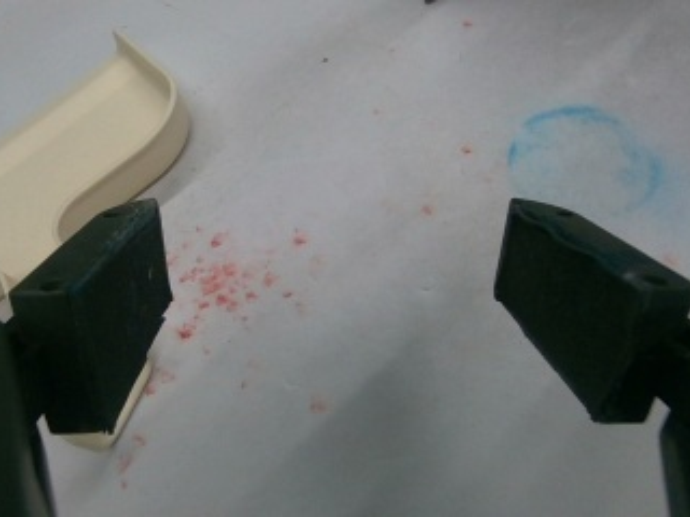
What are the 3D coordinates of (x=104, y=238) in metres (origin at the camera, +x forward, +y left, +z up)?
(0.083, 0.045, 0.004)

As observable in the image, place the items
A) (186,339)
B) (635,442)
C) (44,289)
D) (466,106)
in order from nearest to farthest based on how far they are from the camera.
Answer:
(44,289)
(635,442)
(186,339)
(466,106)

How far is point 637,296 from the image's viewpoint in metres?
0.075

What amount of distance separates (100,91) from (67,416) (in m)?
0.211

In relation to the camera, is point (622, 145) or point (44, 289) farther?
point (622, 145)

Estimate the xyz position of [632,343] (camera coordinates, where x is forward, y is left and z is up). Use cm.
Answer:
(7.7, -4.5, -1.3)

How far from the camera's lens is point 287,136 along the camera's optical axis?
193 millimetres

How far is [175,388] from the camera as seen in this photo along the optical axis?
0.146 meters

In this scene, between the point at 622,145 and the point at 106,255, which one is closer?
the point at 106,255

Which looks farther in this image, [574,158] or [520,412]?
[574,158]

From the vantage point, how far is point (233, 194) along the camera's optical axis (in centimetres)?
18.3

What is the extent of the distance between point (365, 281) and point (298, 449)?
55mm

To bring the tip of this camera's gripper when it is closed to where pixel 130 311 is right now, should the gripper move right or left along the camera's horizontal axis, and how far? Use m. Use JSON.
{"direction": "left", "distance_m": 0.037}

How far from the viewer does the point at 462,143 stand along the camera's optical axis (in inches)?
6.91

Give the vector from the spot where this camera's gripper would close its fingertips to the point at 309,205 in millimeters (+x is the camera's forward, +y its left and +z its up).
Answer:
(66, 10, 15)

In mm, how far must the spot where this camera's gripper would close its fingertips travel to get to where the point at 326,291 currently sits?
50

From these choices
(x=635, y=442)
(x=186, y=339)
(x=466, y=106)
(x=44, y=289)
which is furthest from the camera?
(x=466, y=106)

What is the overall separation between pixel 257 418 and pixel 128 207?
0.241 feet

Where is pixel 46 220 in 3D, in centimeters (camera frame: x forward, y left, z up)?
(19.4, 13.1, 1.7)

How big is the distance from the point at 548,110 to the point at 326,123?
83 millimetres

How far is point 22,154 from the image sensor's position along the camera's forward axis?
220 millimetres

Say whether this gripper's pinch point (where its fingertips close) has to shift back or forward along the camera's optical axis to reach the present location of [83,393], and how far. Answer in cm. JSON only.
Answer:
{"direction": "back", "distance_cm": 3.6}

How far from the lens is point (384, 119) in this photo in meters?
0.188

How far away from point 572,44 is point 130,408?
211 millimetres

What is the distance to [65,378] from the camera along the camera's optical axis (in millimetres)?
71

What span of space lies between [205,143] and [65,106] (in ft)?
0.309

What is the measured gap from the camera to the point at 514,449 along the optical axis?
12.3 centimetres
